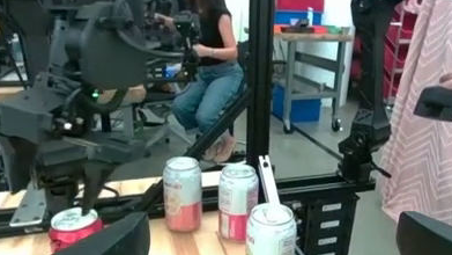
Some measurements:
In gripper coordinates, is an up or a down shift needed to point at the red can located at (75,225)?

Down.

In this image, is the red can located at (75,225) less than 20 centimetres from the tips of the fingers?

No.

